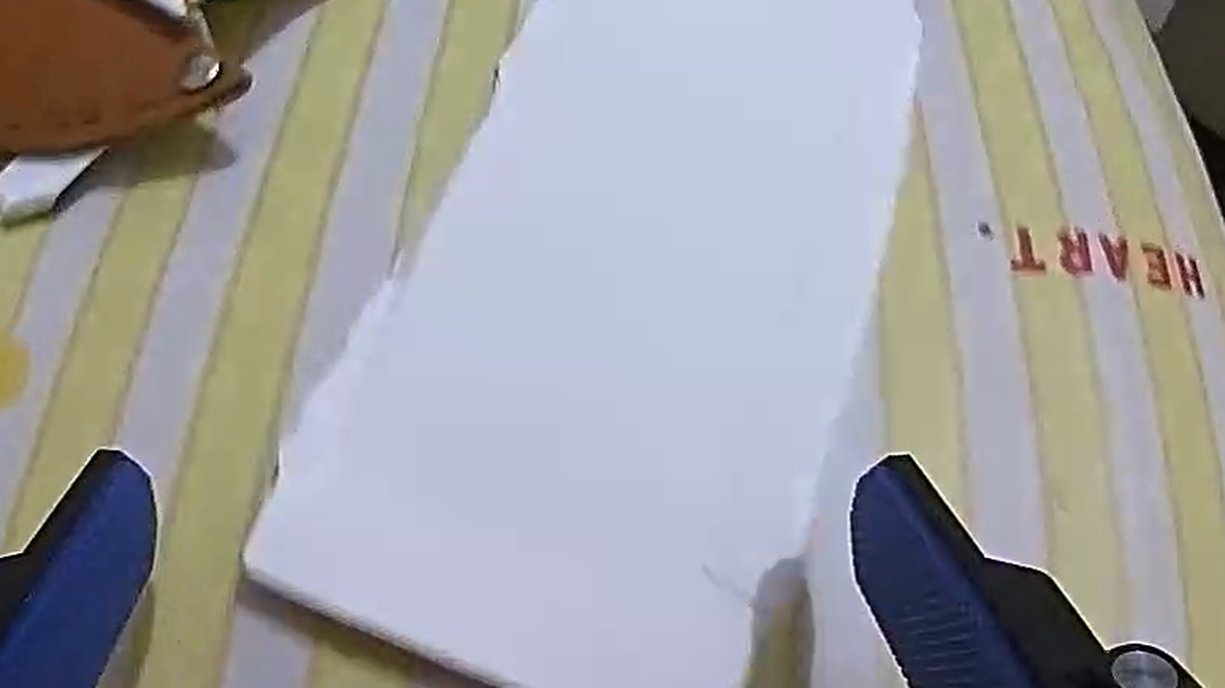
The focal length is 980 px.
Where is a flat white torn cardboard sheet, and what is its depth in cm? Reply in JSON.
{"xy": [618, 275], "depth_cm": 15.9}
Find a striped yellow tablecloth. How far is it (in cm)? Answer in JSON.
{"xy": [1046, 84], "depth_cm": 17.9}
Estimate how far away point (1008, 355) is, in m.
0.146
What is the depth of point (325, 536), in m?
0.135
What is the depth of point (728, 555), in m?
0.131
